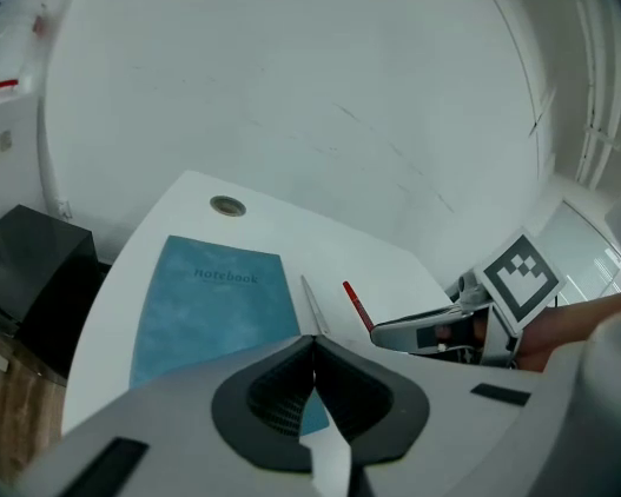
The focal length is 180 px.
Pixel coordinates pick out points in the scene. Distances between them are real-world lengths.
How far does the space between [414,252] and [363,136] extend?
85.1cm

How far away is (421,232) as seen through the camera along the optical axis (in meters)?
0.985

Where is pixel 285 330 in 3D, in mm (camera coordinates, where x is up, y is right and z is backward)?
(-83, -25, -169)

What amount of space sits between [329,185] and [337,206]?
0.348 ft

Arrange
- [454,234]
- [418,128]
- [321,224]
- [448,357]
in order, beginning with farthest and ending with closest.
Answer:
[454,234]
[418,128]
[321,224]
[448,357]

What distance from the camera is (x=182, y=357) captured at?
10.3 centimetres

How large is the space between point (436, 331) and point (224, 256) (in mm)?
237

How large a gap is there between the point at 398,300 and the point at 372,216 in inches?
21.32

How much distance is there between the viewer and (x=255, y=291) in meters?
0.186

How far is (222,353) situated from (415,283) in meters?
0.544

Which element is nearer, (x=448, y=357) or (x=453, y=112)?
(x=448, y=357)

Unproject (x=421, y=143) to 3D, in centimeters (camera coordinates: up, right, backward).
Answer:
(44.9, 47.0, -61.9)

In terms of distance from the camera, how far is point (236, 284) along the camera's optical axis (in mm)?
180

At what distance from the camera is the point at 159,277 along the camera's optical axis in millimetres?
138

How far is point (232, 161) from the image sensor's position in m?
0.522

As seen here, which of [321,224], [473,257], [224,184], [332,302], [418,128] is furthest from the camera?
[473,257]

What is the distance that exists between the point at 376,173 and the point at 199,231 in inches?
26.92

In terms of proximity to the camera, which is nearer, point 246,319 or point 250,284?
point 246,319

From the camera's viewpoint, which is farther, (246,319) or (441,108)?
(441,108)

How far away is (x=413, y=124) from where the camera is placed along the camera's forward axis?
0.561 metres

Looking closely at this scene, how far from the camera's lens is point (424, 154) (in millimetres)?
660

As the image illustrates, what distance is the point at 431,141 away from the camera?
62.2 centimetres

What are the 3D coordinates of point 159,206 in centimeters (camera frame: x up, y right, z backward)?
(6.1, -22.1, -21.2)
